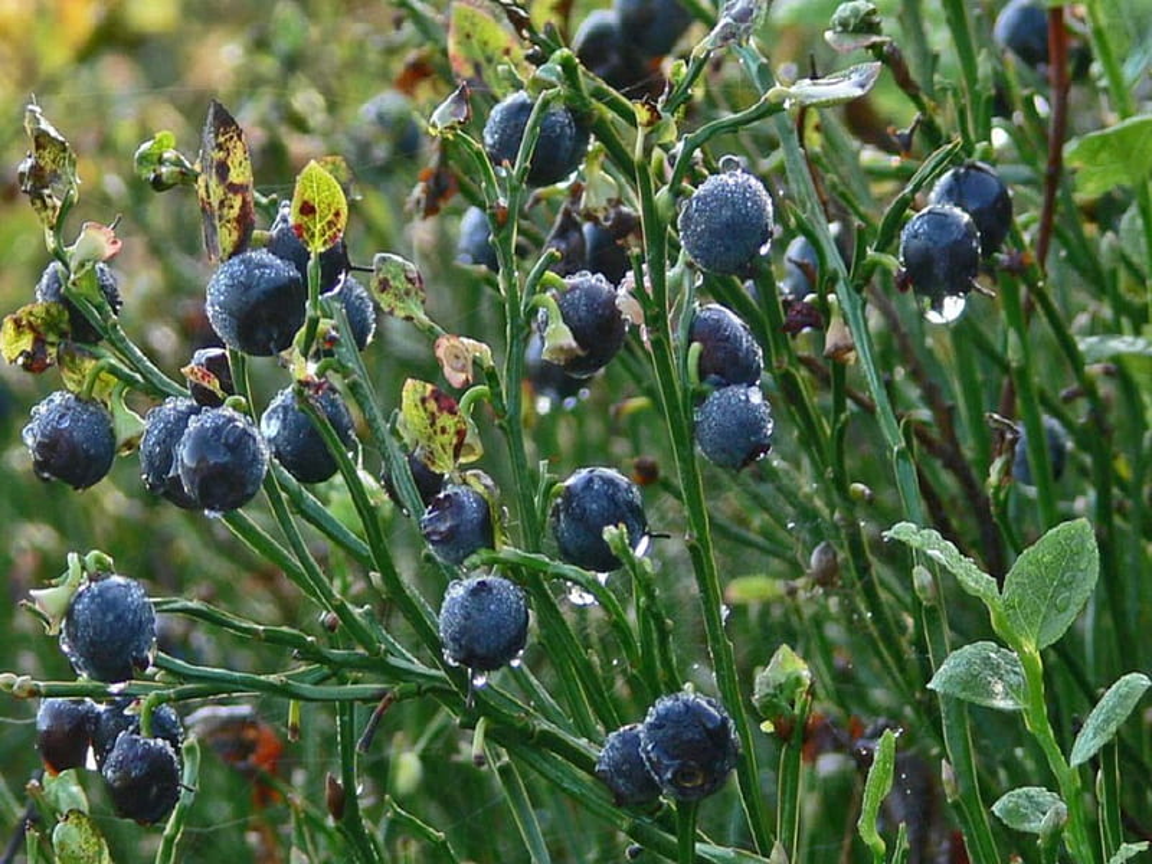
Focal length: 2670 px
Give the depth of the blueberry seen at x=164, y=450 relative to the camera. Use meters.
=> It's roughly 0.211 meters from the lens.
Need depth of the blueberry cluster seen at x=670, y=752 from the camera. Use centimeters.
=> The depth is 20.3 centimeters.
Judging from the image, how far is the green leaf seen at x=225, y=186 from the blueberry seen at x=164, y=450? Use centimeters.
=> Roughly 2.1 centimeters in a straight line.
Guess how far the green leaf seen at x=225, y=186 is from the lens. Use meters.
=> Maybe 0.209 meters.
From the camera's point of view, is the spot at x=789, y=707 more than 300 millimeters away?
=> nope
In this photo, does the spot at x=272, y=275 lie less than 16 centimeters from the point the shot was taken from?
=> nope
